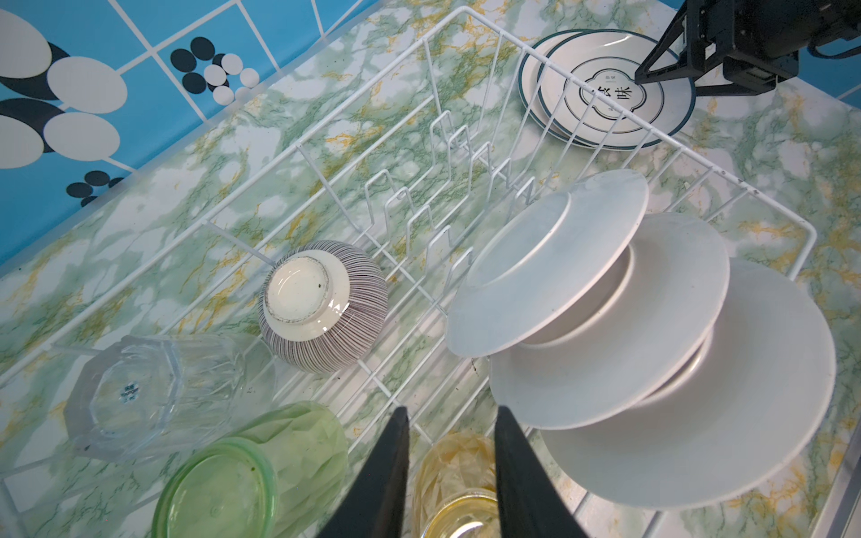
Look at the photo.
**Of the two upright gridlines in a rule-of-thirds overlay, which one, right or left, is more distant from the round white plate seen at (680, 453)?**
left

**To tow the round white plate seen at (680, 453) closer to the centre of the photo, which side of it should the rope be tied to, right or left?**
left

